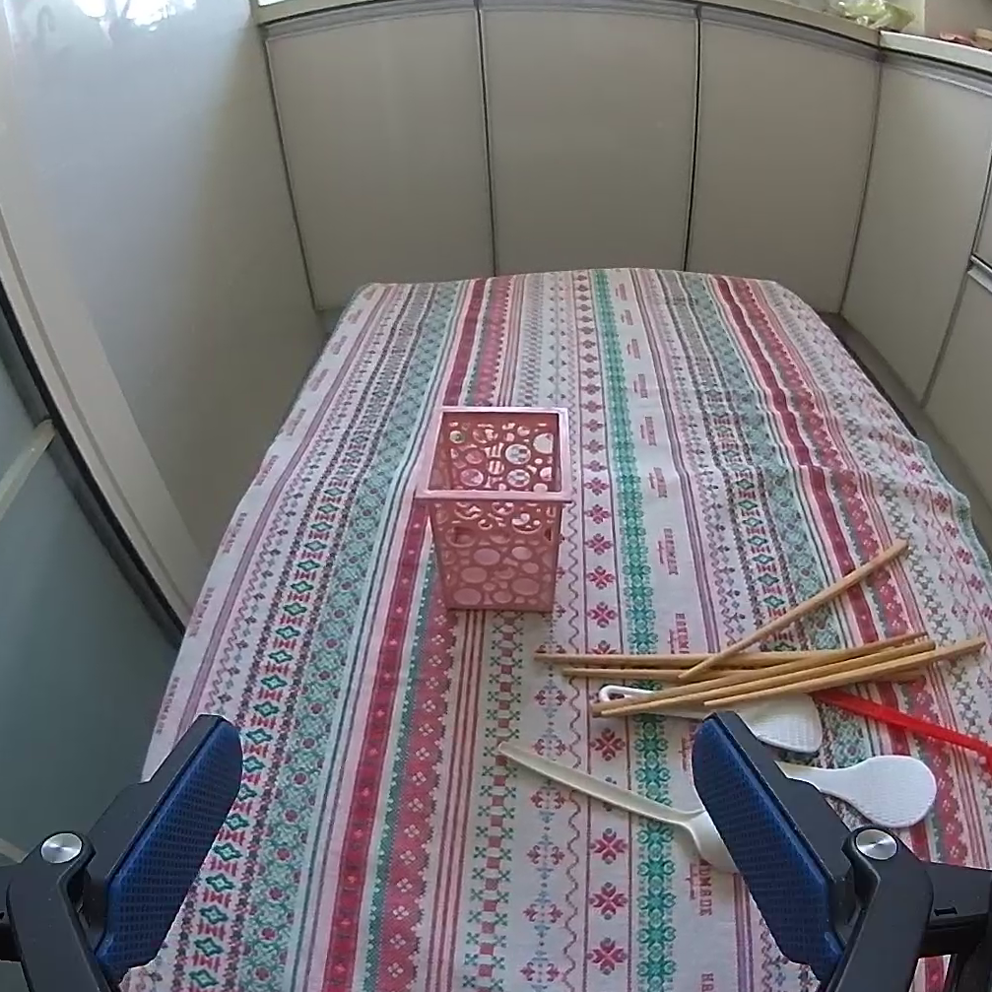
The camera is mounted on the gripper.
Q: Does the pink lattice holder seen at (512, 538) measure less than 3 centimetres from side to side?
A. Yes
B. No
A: B. No
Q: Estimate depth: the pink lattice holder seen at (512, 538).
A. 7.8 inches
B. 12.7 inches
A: B. 12.7 inches
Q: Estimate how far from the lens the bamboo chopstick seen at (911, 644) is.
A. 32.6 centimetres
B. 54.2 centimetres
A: A. 32.6 centimetres
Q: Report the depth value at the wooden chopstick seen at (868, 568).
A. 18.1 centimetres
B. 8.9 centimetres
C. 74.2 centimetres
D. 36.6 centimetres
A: D. 36.6 centimetres
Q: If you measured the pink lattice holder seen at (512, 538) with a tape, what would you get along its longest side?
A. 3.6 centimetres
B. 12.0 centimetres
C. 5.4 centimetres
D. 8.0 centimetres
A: B. 12.0 centimetres
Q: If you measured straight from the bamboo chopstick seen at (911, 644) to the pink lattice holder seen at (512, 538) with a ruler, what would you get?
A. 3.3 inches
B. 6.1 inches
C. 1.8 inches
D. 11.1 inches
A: D. 11.1 inches
